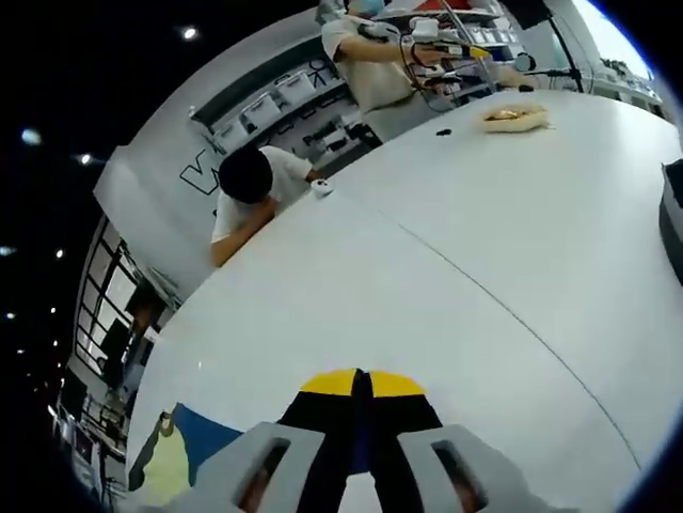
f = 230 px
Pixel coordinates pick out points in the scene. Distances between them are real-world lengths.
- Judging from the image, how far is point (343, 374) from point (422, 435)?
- roughly 53 millimetres
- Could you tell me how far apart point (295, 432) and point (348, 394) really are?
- About 32 millimetres.
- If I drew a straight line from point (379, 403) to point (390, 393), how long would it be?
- Estimated: 8 millimetres.
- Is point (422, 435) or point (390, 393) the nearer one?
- Closer: point (422, 435)
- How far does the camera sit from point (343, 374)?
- 98 millimetres or so.
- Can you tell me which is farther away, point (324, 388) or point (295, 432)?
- That would be point (324, 388).
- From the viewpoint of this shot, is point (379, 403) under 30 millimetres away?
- no
